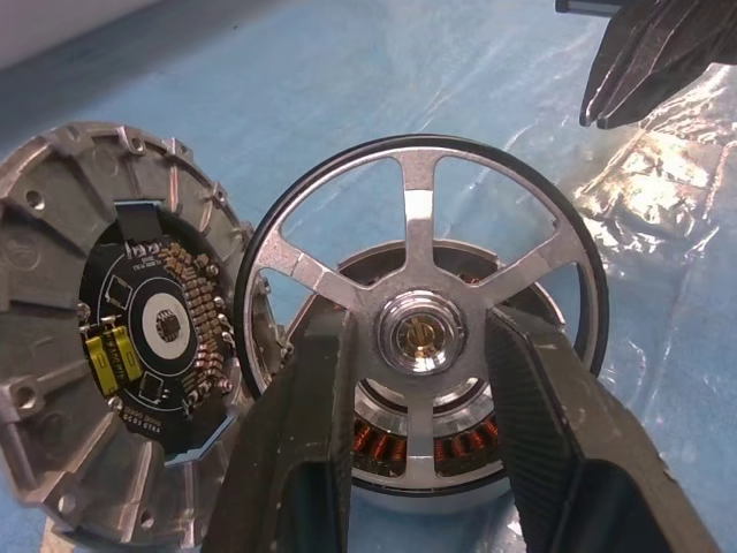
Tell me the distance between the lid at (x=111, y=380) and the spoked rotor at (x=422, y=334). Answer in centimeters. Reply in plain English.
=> I'd say 6.2 centimetres.
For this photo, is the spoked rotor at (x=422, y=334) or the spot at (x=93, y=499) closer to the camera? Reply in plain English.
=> The spot at (x=93, y=499) is closer to the camera.
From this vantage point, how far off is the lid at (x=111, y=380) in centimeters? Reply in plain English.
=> The lid at (x=111, y=380) sits about 8.7 centimetres away.
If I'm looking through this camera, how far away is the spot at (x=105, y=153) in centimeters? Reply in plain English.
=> That's 9.3 centimetres.
